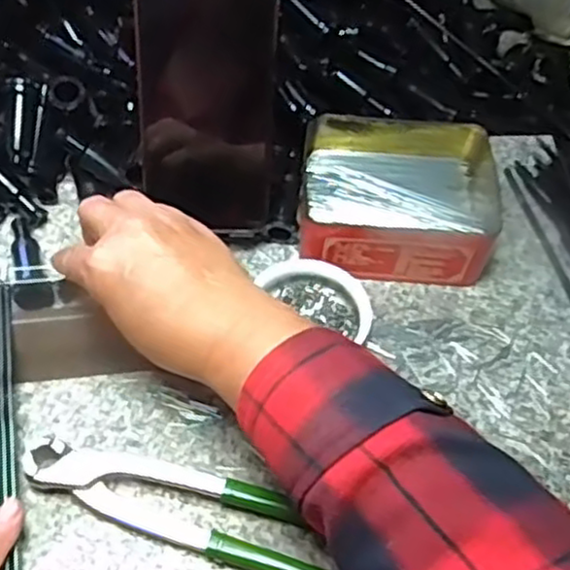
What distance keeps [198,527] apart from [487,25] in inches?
17.96

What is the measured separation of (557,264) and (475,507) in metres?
0.269

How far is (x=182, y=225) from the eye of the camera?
0.378 metres

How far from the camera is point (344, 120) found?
503mm

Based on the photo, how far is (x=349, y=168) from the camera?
0.520 meters

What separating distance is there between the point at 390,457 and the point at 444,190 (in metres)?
0.277

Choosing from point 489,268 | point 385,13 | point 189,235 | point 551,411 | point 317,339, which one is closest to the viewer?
point 317,339

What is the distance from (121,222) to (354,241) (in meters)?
0.152

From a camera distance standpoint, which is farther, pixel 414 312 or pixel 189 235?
pixel 414 312

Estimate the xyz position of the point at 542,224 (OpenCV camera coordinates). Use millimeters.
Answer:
(178, -41, 526)

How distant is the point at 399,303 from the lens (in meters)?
0.470

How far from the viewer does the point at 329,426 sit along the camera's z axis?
0.302 m

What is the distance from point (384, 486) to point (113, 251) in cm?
17.1

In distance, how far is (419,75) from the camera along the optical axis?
0.557 meters

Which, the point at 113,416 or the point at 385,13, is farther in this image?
the point at 385,13

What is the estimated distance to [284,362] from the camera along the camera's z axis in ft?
1.051

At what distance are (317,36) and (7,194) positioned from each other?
232mm

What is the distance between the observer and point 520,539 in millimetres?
263

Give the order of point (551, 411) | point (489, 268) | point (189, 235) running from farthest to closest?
1. point (489, 268)
2. point (551, 411)
3. point (189, 235)

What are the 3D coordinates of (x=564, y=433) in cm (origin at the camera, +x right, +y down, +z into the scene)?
(15.8, 8.5, 42.4)

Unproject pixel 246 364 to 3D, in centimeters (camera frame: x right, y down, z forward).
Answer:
(-1.8, 3.7, 33.3)

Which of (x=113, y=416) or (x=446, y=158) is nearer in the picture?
(x=113, y=416)

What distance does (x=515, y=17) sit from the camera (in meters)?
0.630
